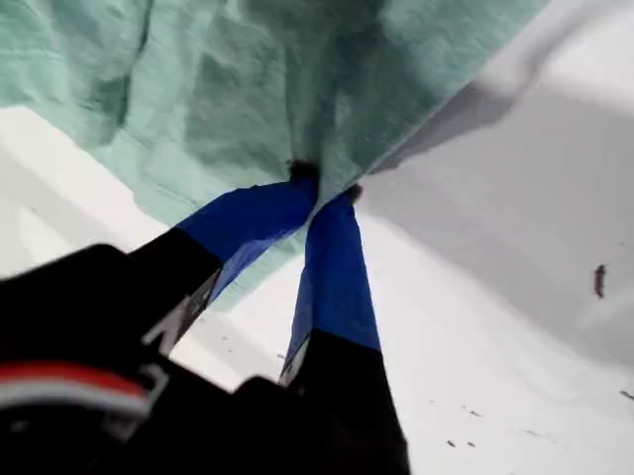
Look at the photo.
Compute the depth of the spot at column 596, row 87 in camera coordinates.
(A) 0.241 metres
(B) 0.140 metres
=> B
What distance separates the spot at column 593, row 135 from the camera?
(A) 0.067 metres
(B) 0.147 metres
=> B
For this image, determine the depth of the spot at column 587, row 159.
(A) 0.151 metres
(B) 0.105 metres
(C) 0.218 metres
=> A
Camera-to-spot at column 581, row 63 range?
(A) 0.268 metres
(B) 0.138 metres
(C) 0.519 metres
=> B
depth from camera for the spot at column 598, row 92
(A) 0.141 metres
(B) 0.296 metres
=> A
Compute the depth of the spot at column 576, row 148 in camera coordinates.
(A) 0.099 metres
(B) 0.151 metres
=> B
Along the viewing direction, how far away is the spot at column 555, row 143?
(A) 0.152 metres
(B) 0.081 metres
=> A
